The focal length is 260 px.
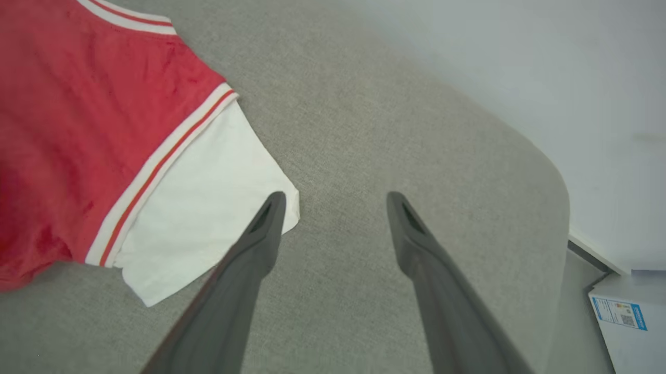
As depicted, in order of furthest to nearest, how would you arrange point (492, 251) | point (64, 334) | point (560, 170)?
point (560, 170) → point (492, 251) → point (64, 334)

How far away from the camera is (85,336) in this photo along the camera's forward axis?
167 mm

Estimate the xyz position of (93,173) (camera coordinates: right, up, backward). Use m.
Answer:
(-0.175, 0.008, -0.180)

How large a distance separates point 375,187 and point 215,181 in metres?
0.143

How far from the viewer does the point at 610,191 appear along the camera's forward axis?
19.37 inches

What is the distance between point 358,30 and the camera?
30.8 centimetres

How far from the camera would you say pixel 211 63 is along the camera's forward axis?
234 mm

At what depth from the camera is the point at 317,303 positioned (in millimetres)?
206

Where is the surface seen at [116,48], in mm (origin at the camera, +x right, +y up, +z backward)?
(-183, 115, -207)

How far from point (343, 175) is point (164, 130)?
6.11 inches

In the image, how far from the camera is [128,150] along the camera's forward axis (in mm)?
193

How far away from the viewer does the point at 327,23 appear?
29.6 centimetres

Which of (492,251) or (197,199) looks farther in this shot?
(492,251)

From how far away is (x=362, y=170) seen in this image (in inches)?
9.68

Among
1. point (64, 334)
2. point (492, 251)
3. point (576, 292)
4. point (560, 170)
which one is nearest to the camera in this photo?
point (64, 334)

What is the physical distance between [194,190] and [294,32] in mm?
199

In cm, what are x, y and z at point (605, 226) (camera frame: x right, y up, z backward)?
(66.5, -10.4, -58.1)

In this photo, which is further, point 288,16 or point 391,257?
point 288,16

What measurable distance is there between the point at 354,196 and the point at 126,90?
21.3cm

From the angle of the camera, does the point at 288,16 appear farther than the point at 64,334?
Yes

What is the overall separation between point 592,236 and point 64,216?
0.992 metres

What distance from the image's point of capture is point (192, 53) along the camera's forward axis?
0.226 m

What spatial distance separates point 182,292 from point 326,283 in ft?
0.361
